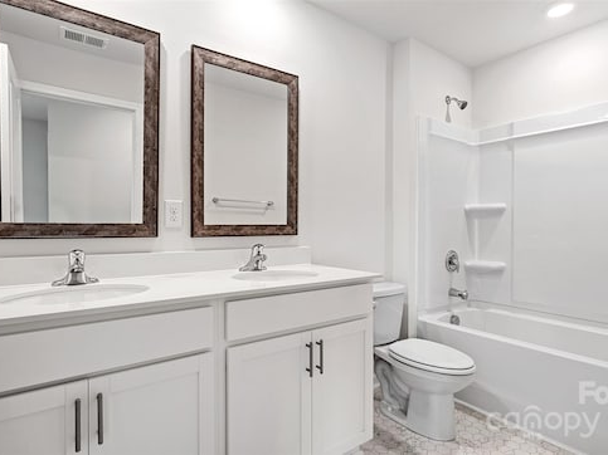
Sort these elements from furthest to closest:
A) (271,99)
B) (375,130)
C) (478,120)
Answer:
(478,120) > (375,130) > (271,99)

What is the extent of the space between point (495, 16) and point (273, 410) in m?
2.49

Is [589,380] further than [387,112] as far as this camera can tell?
No

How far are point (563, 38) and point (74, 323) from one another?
125 inches

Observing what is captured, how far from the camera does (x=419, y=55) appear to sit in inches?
98.1

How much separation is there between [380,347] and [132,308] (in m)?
1.52

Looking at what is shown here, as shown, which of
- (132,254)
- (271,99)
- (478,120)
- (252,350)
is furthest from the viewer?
(478,120)

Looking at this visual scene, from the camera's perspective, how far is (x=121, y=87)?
1.49 m

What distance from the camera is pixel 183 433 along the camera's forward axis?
43.3 inches

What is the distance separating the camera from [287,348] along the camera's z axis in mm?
1341

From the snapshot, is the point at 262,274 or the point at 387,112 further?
the point at 387,112

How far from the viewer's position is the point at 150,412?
3.44 feet

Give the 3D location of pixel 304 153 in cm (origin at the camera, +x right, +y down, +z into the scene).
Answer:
(0, -42, 203)

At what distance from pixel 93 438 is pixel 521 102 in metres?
3.13

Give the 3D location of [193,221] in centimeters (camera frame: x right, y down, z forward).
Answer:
(-50, -3, 164)

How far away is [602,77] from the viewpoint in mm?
2264

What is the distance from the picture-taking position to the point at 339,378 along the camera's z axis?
149 cm

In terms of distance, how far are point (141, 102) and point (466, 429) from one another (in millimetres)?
2279

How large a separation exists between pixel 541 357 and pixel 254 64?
2.12 metres

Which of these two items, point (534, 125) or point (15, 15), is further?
point (534, 125)

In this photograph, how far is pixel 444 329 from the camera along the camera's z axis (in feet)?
7.52

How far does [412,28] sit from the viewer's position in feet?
7.61

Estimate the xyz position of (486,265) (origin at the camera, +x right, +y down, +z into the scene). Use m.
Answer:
(1.40, 0.29, 2.75)
